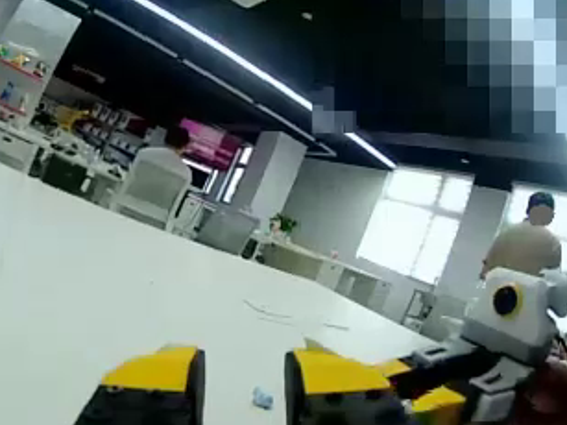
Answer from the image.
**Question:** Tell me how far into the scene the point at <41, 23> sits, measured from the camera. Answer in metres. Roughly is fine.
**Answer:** Around 3.0 m.

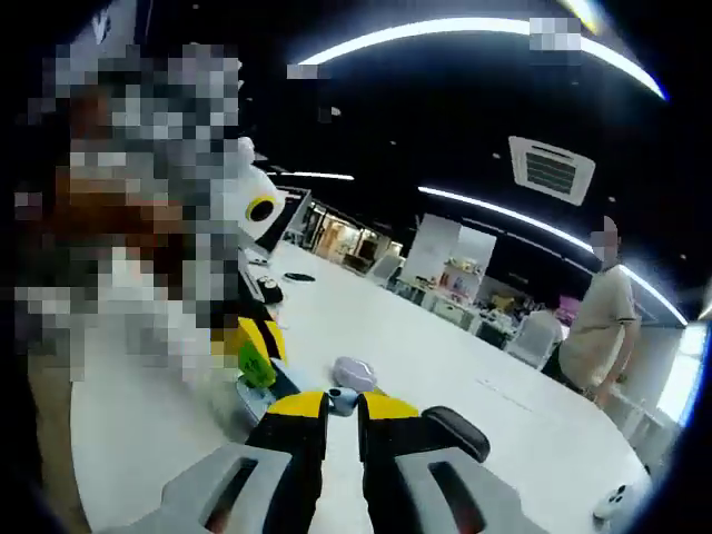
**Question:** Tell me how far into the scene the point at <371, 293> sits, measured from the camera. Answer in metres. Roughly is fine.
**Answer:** Around 0.9 m.

